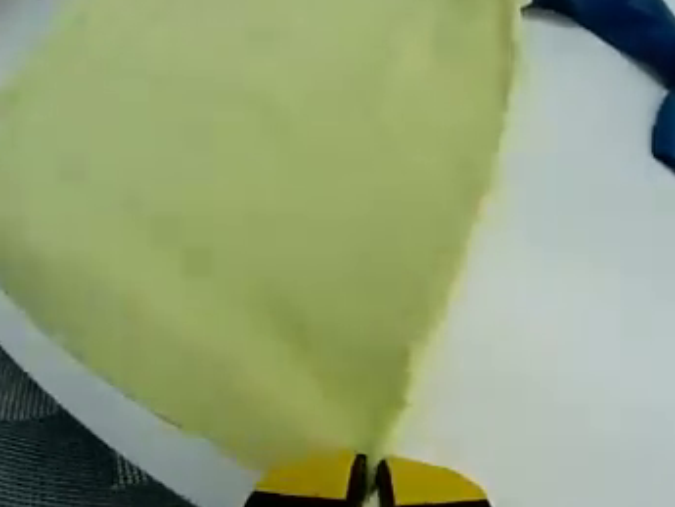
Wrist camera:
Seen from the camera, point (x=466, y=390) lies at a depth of 0.13 metres.
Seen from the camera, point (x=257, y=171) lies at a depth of 0.16 metres.
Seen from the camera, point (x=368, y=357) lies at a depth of 0.13 metres.
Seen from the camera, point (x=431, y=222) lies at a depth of 0.15 metres.
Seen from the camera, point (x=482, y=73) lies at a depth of 0.17 metres.
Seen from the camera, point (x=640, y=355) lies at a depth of 0.12 metres.
